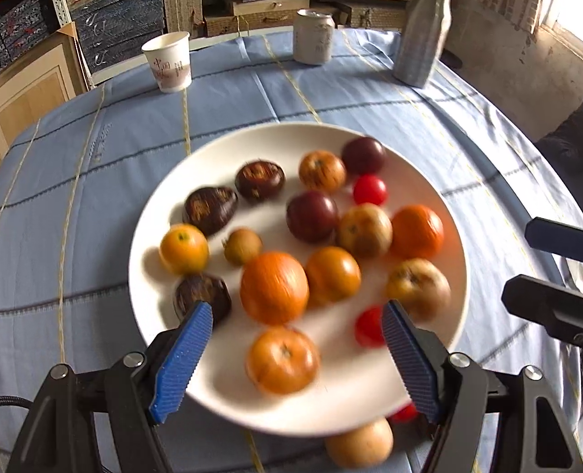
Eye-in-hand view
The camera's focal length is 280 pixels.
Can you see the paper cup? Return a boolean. true
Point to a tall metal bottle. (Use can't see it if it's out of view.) (x=423, y=26)
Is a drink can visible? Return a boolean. true
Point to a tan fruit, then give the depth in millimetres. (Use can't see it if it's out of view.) (x=359, y=445), 129 mm
